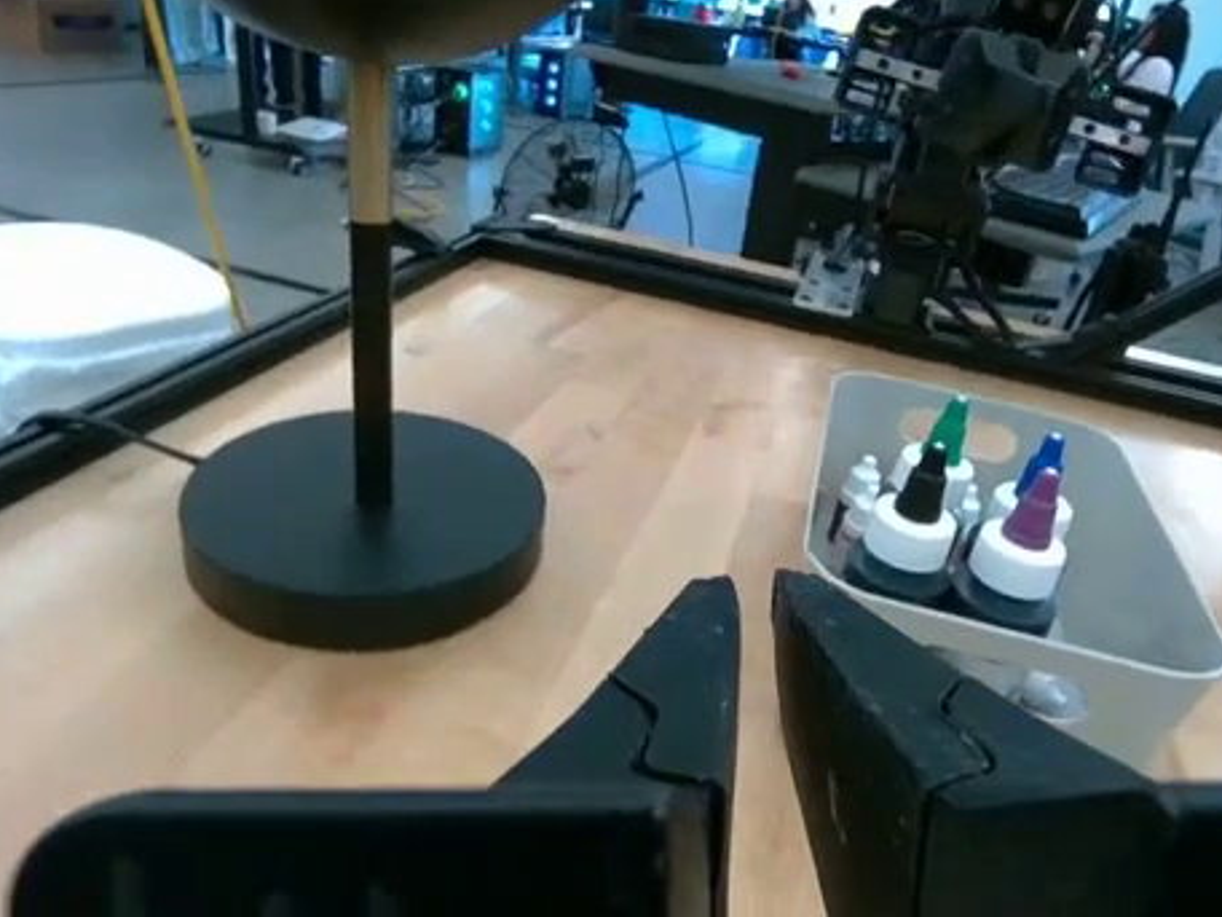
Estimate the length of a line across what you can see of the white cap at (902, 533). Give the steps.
True span ~ 2.6 cm
Edge pixels: (871, 522), (949, 551)
Apparent span = sqrt((949 - 871)**2 + (551 - 522)**2) = 83 px
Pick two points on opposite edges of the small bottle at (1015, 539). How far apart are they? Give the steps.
True span ~ 4.2 cm
Edge pixels: (995, 622), (1027, 495)
Apparent span = sqrt((1027 - 995)**2 + (622 - 495)**2) = 131 px
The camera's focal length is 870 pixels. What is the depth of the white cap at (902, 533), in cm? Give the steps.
Depth = focal length * true span / apparent span = 870 * 2.6 / 83 = 27.3 cm
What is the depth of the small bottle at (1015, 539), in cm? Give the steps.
Depth = focal length * true span / apparent span = 870 * 4.2 / 131 = 27.9 cm
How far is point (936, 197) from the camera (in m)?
0.653
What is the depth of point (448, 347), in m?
0.588
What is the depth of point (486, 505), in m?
0.381
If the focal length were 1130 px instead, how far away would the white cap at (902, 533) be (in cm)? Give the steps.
Depth = focal length * true span / apparent span = 1130 * 2.6 / 83 = 35.4 cm
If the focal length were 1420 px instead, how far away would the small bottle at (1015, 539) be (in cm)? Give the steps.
Depth = focal length * true span / apparent span = 1420 * 4.2 / 131 = 45.5 cm
